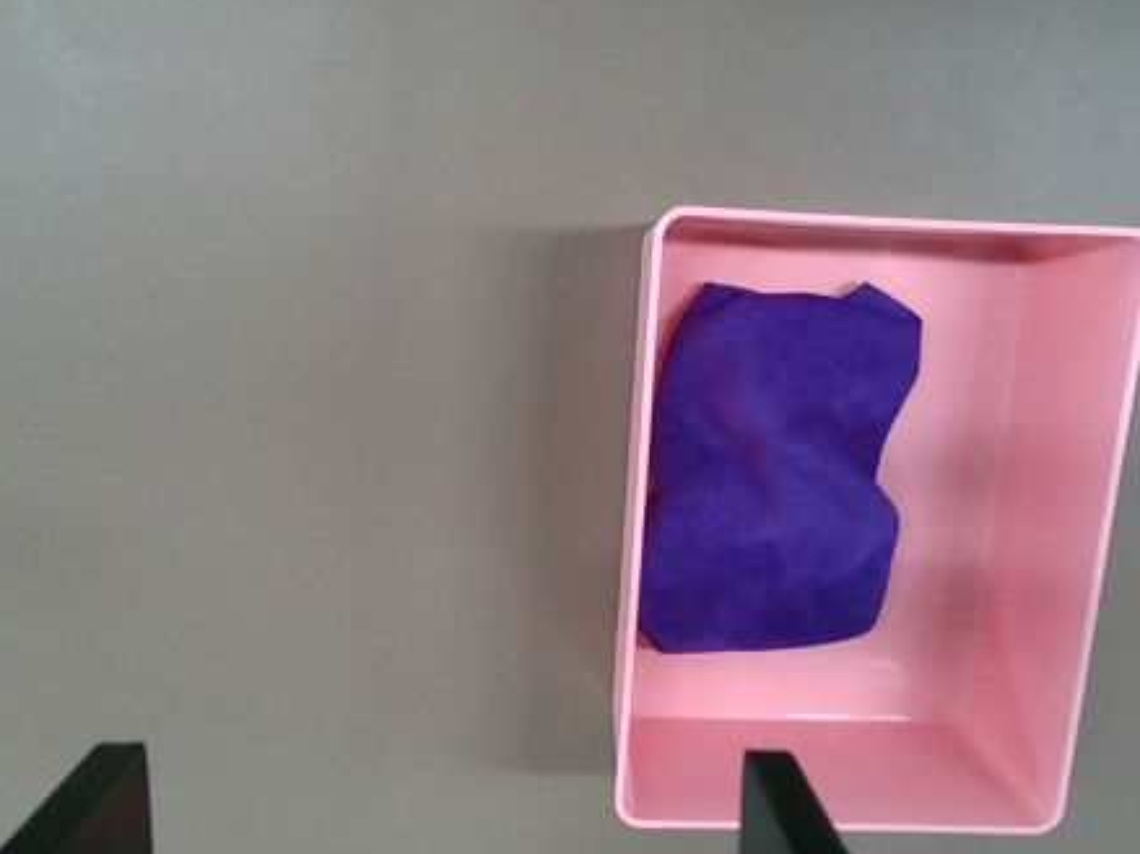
[INFO] the pink bin z distance from camera: 0.63 meters
[INFO] the cloth len: 0.21 meters
[INFO] the cloth width: 0.13 meters
